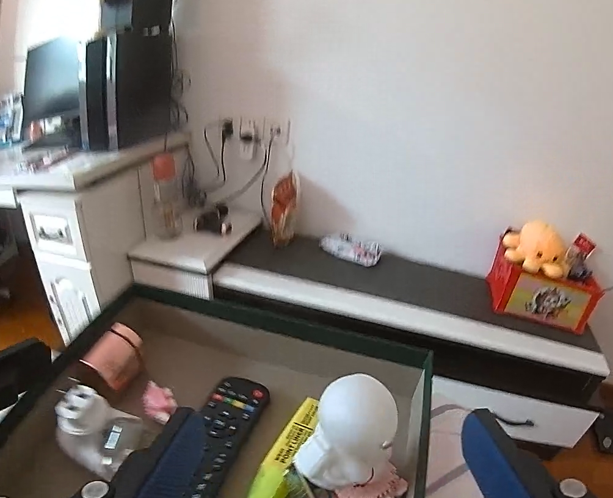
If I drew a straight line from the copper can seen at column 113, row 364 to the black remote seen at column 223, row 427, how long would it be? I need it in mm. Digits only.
102
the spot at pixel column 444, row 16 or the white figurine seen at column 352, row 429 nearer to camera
white figurine seen at column 352, row 429
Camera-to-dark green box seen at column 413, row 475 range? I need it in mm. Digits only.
196
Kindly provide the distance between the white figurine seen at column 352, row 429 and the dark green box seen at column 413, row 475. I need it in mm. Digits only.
68
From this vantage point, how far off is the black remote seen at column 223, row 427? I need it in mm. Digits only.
242
